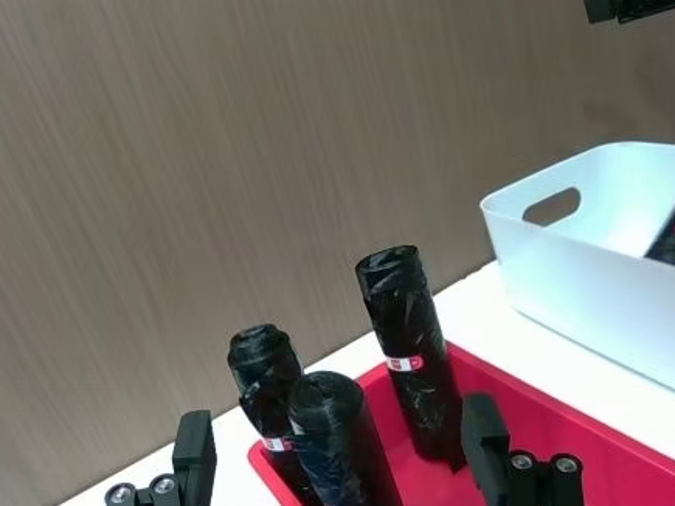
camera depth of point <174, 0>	50.0 cm.
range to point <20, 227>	48.4 cm.
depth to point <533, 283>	55.7 cm.
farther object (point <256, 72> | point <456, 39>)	Point <456, 39>.
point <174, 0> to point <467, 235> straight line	40.6 cm.
